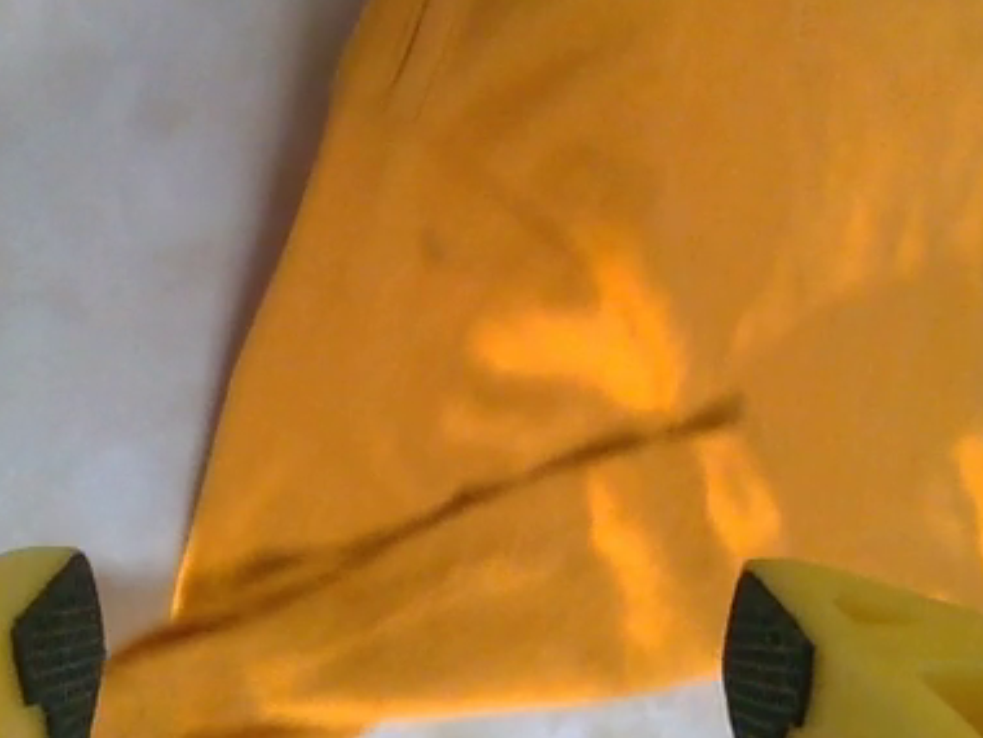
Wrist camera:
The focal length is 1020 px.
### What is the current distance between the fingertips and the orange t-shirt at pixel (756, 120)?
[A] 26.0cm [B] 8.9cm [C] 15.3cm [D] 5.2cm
C

